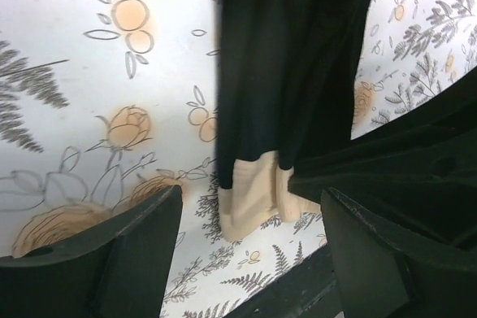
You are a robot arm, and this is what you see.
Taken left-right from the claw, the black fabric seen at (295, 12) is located 20 mm to the right.
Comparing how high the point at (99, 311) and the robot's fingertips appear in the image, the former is lower.
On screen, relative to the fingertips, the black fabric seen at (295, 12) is higher.
